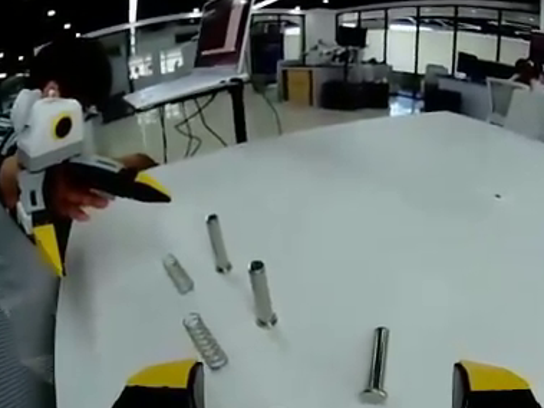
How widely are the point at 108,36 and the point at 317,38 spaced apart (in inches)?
152.25

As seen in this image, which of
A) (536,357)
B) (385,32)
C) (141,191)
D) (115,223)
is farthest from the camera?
(385,32)

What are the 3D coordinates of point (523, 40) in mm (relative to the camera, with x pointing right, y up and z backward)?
(3560, 2638, -2897)

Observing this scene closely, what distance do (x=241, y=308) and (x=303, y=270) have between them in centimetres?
7.1

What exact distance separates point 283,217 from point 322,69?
472.3cm

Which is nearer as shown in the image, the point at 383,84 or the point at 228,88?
the point at 228,88

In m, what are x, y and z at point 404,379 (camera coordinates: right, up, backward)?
(0.085, -0.116, -0.164)

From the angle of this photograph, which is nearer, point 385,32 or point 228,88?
point 228,88

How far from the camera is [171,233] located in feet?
1.227

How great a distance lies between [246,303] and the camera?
0.826ft

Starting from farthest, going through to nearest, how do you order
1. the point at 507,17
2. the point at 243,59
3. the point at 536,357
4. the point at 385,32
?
the point at 385,32 > the point at 507,17 > the point at 243,59 > the point at 536,357

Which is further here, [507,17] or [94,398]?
[507,17]

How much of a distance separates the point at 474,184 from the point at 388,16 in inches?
225.11

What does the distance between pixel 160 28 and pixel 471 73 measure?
4.886m

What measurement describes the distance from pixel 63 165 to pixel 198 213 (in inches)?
7.82

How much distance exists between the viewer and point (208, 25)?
79.3 cm

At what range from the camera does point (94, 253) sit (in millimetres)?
354

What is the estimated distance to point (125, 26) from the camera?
4292mm

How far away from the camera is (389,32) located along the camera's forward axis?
4.724 m

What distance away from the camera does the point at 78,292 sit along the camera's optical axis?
0.286 meters

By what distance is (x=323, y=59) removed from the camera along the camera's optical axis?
4.774 meters

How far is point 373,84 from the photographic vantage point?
4.459 meters

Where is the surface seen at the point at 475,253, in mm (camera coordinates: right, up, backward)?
(217, -49, -270)
